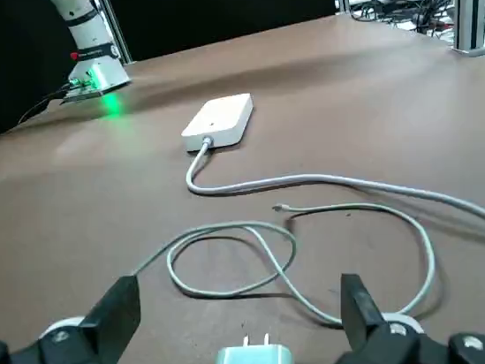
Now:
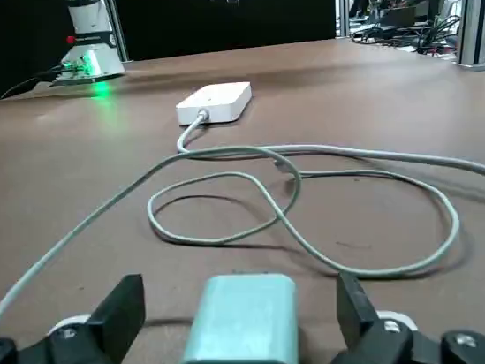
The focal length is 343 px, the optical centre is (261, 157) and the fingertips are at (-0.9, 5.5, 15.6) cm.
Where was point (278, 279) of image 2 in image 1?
[278, 350]
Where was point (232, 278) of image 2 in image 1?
[239, 350]
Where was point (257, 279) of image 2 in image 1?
[260, 350]
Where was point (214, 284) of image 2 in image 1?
[223, 356]
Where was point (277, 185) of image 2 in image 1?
[279, 224]
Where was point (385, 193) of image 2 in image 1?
[374, 230]
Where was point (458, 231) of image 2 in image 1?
[436, 272]
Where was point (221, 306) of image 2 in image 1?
out of view
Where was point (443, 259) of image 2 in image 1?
[421, 304]
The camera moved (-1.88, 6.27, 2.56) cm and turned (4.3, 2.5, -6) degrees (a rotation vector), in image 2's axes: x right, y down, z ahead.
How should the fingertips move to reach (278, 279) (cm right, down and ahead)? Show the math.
In image 1: (278, 350)
Lens distortion: small
Without the rotation = (278, 350) rotated by (-4.3, -2.5, 6) degrees = (241, 385)
Parallax in y = 385 - 279 = 106 px
Pixels from centre = 385 - 157 = 228 px
Depth = (focal length * move down - pixels from centre * move ahead) / parallax = (343 * 6.27 - 228 * 2.56) / 106 = (2150.61 - 583.68) / 106 = 1566.93 / 106 = 14.8 cm
Right of the camera = (x - centre x) * depth / focal length = (278 - 261) * 14.8 / 343 = 0.7 cm
Down from the camera = (y - centre y) * depth / focal length = (279 - 157) * 14.8 / 343 = 5.3 cm
Offset = (right, down, depth) - fingertips = (0.7, 5.3, 14.8) - (-0.9, 5.5, 15.6) = (1.6, -0.2, -0.8) cm
If I closed now, would that point be between the fingertips? yes
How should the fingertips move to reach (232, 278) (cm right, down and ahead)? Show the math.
In image 1: (239, 350)
Lens distortion: small
Without the rotation = (239, 350) rotated by (-4.3, -2.5, 6) degrees = (200, 382)
Parallax in y = 382 - 278 = 104 px
Pixels from centre = 382 - 157 = 225 px
Depth = (focal length * move down - pixels from centre * move ahead) / parallax = (343 * 6.27 - 225 * 2.56) / 104 = (2150.61 - 576) / 104 = 1574.61 / 104 = 15.1 cm
Right of the camera = (x - centre x) * depth / focal length = (232 - 261) * 15.1 / 343 = -1.3 cm
Down from the camera = (y - centre y) * depth / focal length = (278 - 157) * 15.1 / 343 = 5.3 cm
Offset = (right, down, depth) - fingertips = (-1.3, 5.3, 15.1) - (-0.9, 5.5, 15.6) = (-0.4, -0.2, -0.5) cm
If I closed now, would that point be between the fingertips? yes
